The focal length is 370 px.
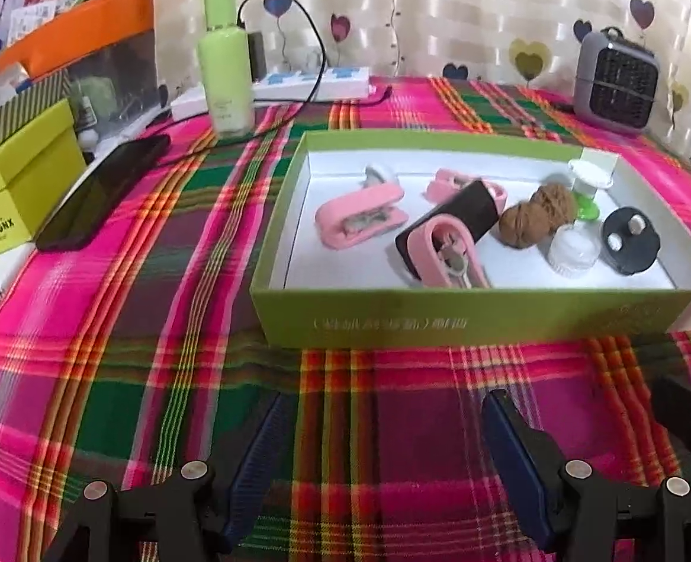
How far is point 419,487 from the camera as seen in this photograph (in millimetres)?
108

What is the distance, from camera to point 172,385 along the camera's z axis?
143 mm

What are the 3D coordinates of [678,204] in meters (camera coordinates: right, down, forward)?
(0.310, -0.080, 0.231)

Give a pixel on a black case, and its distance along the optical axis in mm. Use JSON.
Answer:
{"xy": [472, 205], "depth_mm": 180}

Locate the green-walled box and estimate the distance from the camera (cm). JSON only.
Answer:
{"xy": [474, 316], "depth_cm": 13.1}

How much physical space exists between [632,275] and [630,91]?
325mm

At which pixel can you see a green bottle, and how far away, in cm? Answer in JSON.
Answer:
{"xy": [225, 61], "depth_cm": 27.7}

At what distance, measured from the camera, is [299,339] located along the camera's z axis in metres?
0.146

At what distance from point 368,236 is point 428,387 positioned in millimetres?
92

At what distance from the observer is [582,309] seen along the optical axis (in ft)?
0.412

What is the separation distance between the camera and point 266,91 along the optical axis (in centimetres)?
38.6

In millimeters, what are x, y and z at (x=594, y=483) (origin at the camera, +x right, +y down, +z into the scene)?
(54, 45, 58)

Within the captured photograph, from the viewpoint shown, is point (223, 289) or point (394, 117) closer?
point (223, 289)

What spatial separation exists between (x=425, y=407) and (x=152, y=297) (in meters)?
0.153

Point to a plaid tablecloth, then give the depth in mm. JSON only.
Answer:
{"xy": [160, 351], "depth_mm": 156}

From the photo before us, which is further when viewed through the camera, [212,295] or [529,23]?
[529,23]

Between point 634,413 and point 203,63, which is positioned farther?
point 203,63

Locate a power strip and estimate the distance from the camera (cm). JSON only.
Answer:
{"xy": [307, 80], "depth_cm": 38.4}

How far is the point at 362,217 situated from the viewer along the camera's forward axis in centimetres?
19.6

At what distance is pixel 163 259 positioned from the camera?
8.07 inches

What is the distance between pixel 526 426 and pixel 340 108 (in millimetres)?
363

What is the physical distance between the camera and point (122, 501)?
6.3 cm
